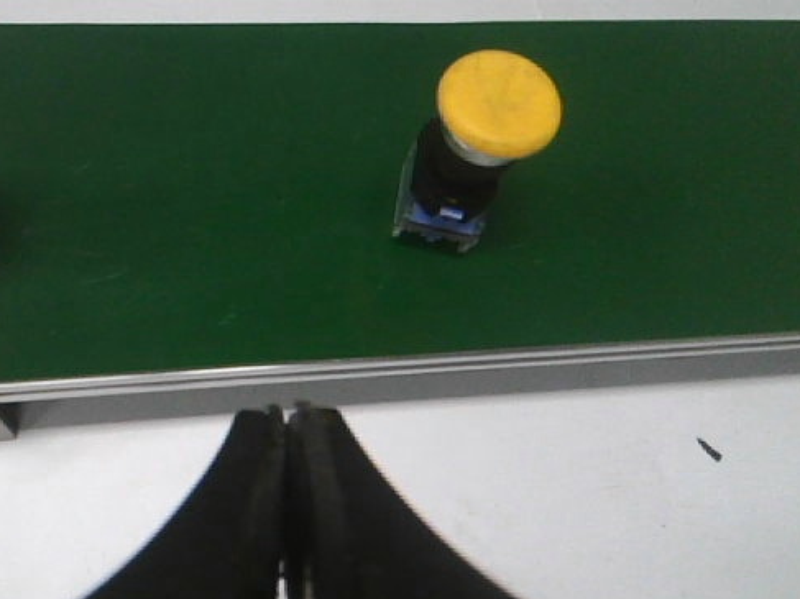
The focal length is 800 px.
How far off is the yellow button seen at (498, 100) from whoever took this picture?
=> It's 0.238m away.
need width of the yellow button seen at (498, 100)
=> Probably around 0.036m.
